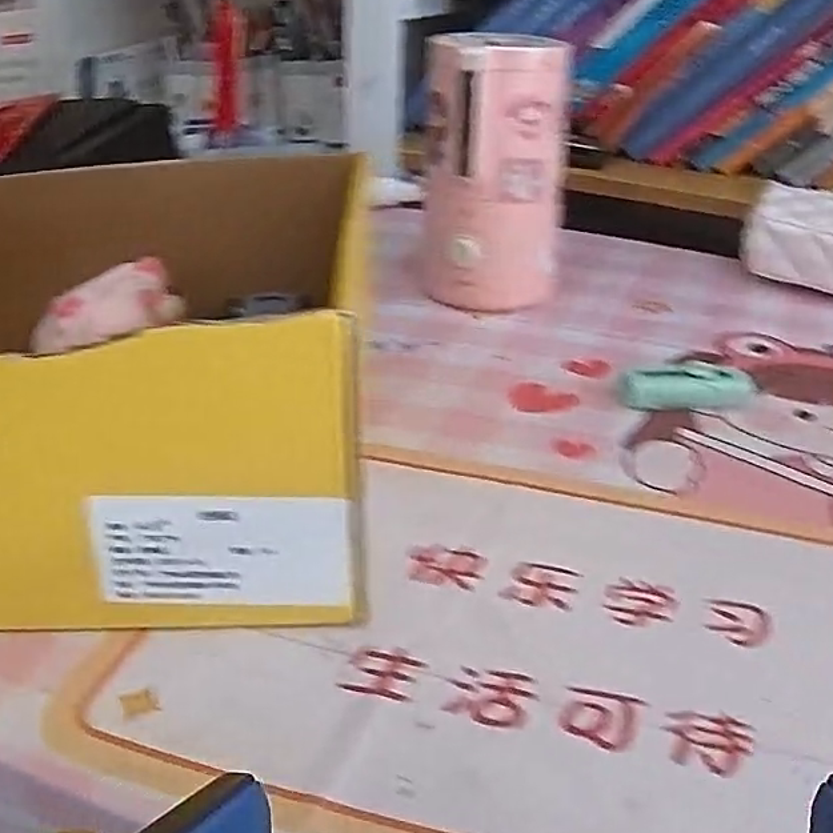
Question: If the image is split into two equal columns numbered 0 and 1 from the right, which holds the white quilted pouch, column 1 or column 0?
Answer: column 0

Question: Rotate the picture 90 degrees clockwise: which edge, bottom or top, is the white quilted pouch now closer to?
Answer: bottom

